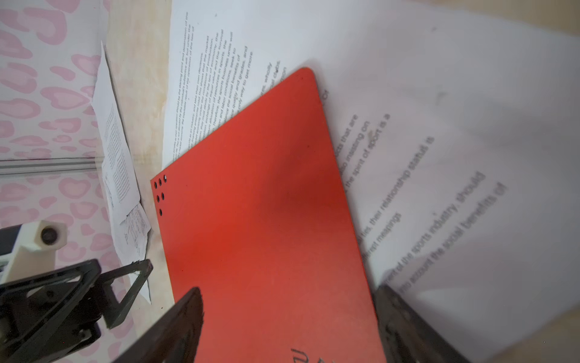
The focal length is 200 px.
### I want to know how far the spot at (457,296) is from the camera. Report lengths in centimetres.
Its depth is about 7.6 centimetres.

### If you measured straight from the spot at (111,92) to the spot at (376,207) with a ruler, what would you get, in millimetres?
Straight line: 510 millimetres.

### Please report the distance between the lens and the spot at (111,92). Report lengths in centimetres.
Looks like 38.7 centimetres.

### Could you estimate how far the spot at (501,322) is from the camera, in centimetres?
6.9 centimetres, roughly.

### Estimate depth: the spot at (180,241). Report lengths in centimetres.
Approximately 22.3 centimetres.

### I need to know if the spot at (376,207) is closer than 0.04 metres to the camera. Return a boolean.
false

